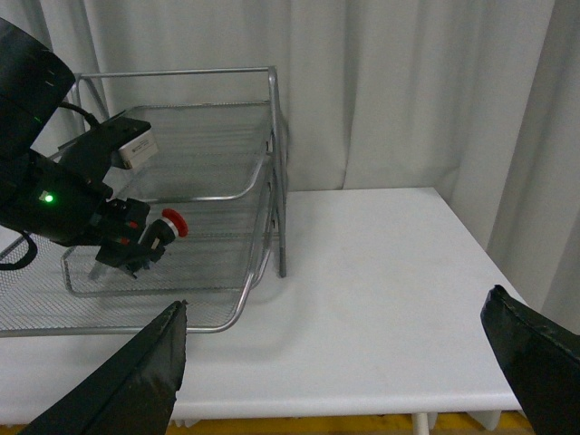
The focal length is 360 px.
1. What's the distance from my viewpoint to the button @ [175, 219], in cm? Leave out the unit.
39.2
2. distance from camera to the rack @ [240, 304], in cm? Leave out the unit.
30.3
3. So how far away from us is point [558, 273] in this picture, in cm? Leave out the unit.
75.7
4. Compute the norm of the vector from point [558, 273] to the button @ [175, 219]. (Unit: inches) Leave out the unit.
31.2
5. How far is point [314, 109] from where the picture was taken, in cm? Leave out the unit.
66.0
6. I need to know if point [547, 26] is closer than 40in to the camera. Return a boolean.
true
